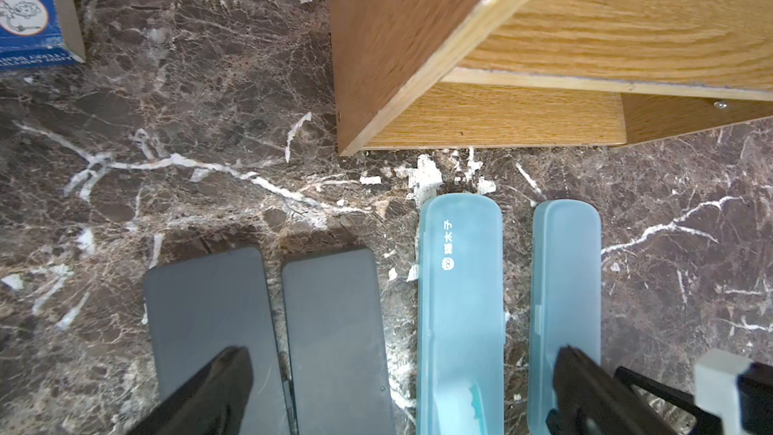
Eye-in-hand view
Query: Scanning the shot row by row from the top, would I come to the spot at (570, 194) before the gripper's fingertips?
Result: Yes.
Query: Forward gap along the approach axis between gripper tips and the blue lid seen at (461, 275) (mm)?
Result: 148 millimeters.
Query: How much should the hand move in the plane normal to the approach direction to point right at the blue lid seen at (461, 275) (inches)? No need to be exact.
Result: Go 2 inches right and 4 inches down.
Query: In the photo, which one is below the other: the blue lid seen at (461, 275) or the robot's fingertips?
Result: In the photo, the robot's fingertips are below the blue lid seen at (461, 275).
